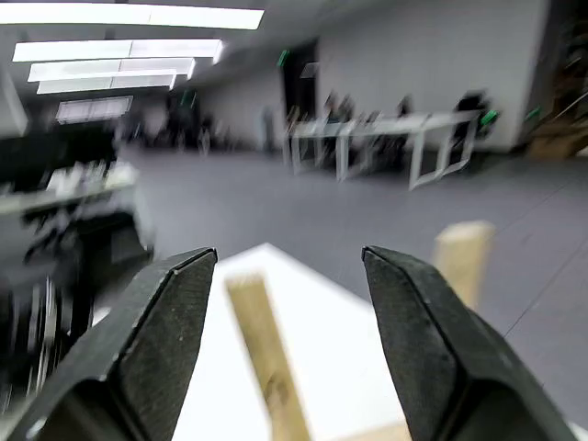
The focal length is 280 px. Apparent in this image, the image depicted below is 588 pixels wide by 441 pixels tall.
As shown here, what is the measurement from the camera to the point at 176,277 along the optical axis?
70mm

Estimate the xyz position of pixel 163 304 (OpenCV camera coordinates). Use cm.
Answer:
(-2.9, 1.5, 6.4)

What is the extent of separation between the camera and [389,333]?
0.267 ft

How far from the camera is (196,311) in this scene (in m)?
0.084

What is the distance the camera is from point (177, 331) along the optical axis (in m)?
0.070

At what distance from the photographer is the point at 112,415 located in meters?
0.052

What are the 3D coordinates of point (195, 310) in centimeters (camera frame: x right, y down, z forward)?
(-2.9, 2.2, 8.3)

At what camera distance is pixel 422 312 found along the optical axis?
6.1 cm

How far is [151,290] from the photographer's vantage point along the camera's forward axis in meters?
0.065

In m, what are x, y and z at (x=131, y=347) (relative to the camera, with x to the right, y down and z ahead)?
(-0.031, 0.021, 0.054)

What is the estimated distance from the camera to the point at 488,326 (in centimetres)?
5.8

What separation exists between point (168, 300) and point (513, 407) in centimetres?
7.0

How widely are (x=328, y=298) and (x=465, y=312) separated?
1.686 ft

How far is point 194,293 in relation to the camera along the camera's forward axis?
0.271 ft
